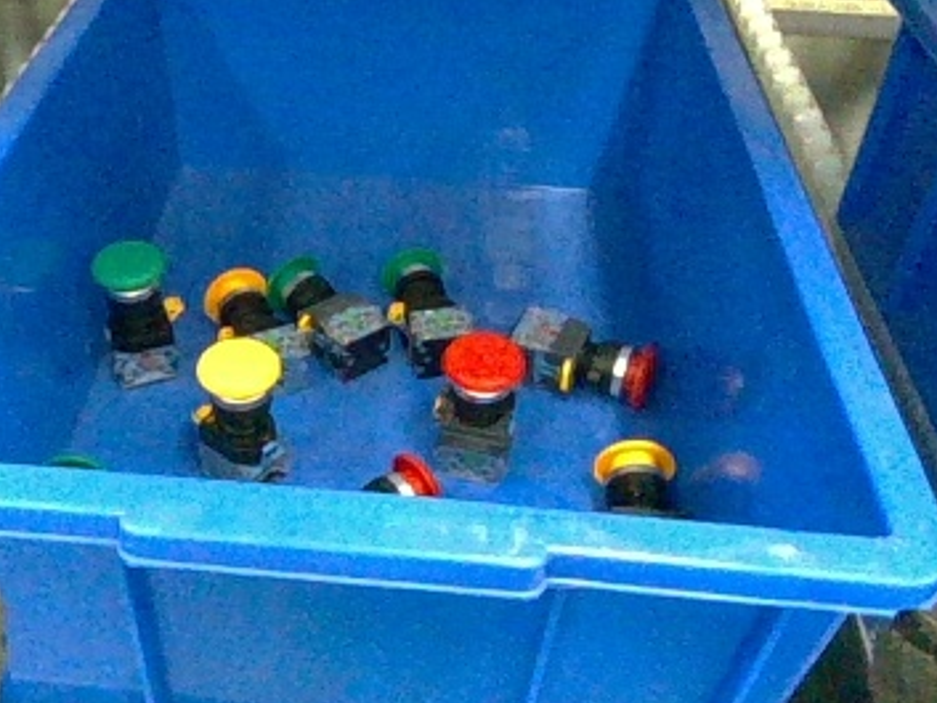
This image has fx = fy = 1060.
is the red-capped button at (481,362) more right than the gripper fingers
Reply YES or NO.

YES

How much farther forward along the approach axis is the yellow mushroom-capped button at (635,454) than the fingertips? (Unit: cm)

35.5

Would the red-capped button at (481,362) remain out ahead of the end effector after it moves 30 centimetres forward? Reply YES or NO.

YES

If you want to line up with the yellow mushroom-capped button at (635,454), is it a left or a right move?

right

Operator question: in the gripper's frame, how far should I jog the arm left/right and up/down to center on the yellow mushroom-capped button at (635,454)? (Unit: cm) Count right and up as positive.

[13.8, -21.6]

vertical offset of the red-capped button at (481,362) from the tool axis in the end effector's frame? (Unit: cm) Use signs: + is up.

-18.2

